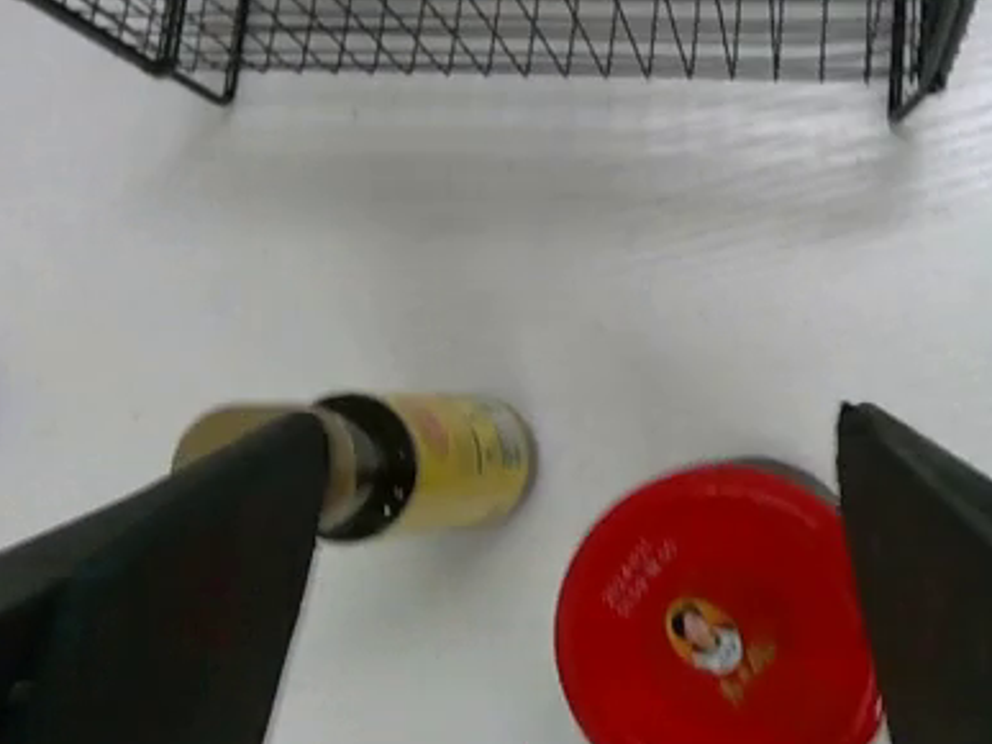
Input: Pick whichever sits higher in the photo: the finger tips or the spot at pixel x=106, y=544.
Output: The finger tips
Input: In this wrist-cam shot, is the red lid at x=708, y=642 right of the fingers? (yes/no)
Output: Yes
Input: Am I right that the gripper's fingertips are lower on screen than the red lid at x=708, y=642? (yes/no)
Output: No
